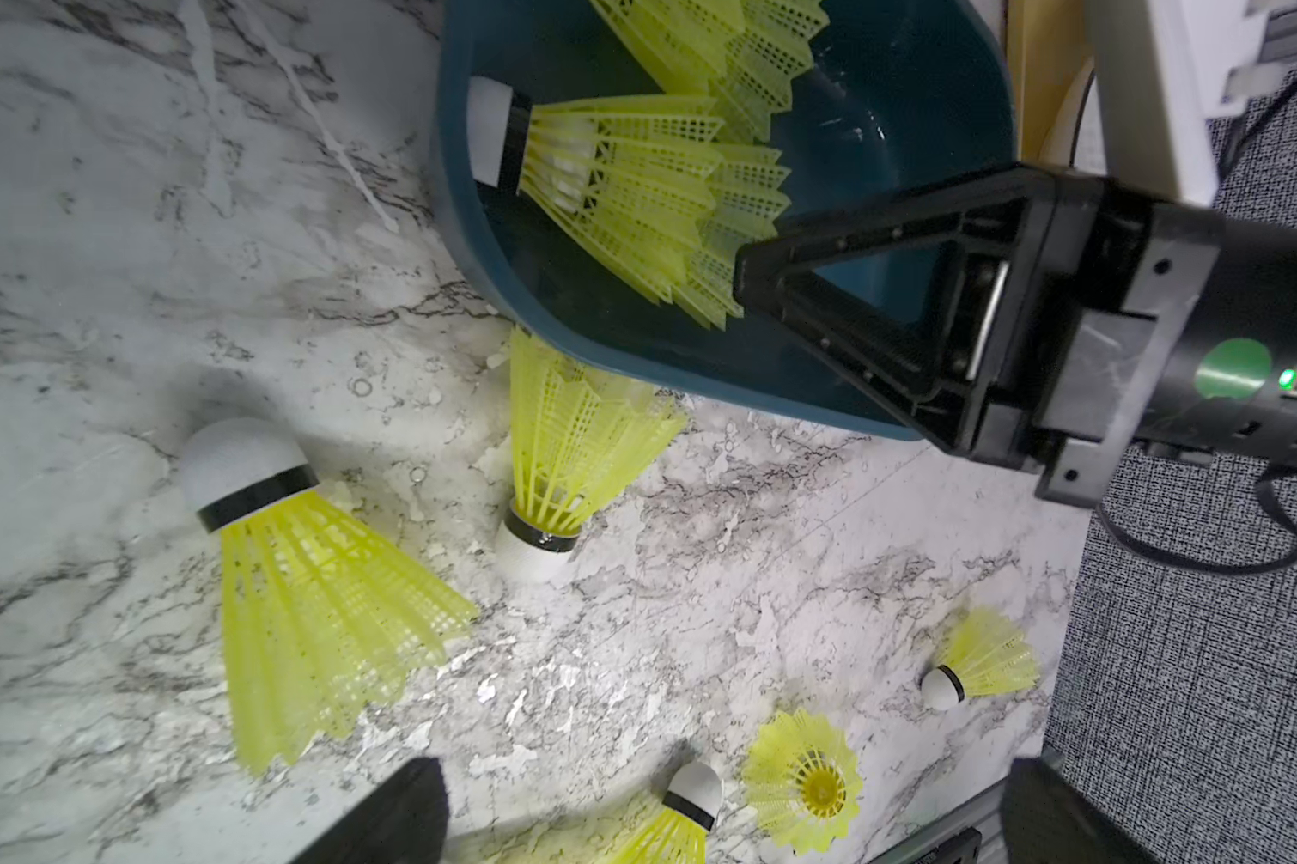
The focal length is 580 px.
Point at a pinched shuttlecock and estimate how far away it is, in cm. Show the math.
Position in the image: (802, 783)
Edge pixels: (749, 754), (858, 808)
Size in pixels = √((858 - 749)² + (808 - 754)²) = 122 px
True size ≈ 6.6 cm
Distance = focal length · true size / size in pixels = 580 · 6.6 / 122 = 31.4 cm
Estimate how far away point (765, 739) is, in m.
0.32
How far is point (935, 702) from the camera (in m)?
0.42
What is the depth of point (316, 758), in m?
0.19
